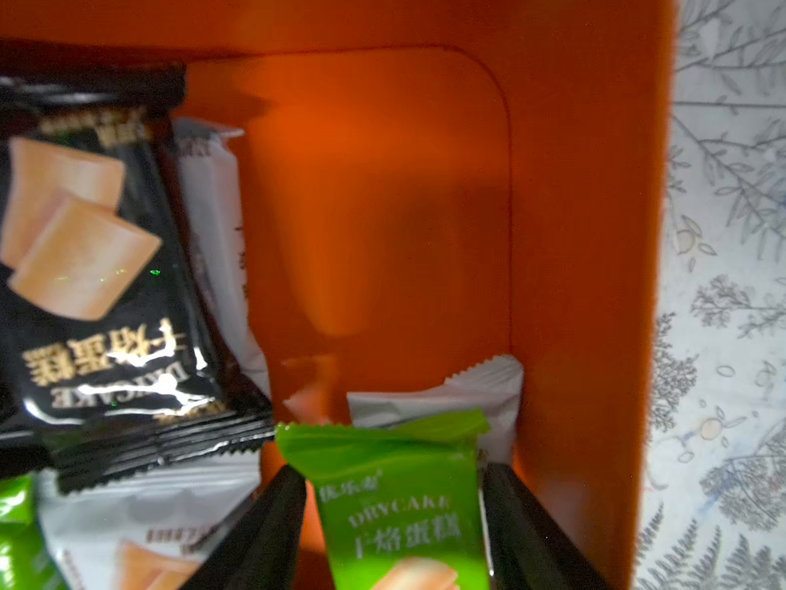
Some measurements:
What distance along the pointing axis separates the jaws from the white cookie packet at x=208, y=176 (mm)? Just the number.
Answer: 20
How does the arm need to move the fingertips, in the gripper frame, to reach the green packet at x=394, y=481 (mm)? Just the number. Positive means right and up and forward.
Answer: (-1, +11, -8)
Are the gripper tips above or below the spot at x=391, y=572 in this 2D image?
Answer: above
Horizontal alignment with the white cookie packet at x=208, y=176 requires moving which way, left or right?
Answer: left
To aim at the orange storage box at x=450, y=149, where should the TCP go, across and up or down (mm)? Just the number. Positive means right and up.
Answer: (+16, +79)
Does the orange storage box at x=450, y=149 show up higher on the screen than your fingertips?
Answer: yes
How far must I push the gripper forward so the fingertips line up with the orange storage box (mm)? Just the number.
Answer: 44
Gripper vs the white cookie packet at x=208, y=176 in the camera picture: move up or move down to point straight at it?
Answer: up
